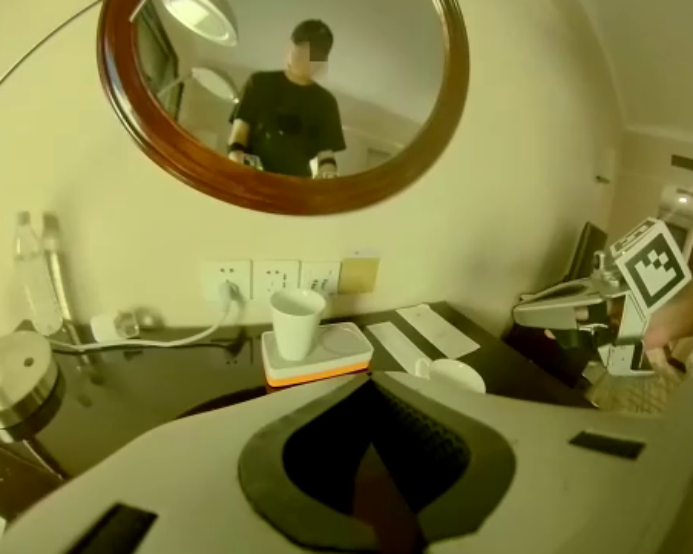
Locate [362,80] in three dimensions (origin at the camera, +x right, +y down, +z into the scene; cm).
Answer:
(2.5, -38.7, 36.4)

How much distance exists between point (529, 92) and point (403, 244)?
0.789 meters

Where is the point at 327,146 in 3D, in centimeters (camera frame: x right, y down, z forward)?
(-4.0, -24.5, 39.6)

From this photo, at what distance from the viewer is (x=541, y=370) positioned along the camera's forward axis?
43.5 cm

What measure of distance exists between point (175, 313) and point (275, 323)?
0.840ft

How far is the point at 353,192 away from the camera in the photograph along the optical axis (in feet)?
1.455

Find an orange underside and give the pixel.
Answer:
[319, 375]

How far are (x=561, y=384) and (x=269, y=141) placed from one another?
802 mm

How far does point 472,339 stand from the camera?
54.3cm

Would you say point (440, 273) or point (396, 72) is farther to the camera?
point (440, 273)

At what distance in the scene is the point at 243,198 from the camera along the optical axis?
36.6 cm

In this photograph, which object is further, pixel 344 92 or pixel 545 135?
pixel 545 135

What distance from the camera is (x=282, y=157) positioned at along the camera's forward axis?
0.373 metres

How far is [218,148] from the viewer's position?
1.061 ft

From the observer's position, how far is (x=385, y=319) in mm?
589

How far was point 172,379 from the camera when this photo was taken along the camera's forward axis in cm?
31.1

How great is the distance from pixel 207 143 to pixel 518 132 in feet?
3.059

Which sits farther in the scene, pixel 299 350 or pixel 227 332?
pixel 227 332
